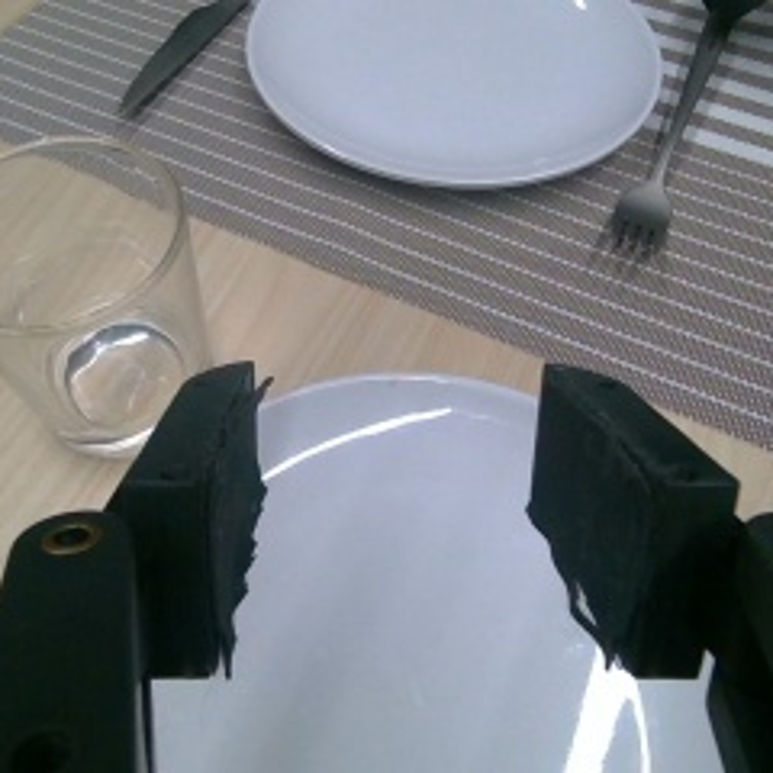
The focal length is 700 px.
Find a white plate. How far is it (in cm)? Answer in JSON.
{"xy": [452, 91], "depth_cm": 34.4}
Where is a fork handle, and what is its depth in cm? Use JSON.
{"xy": [703, 59], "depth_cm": 34.9}
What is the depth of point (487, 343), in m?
0.274
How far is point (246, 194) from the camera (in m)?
0.315
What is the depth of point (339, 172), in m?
0.322
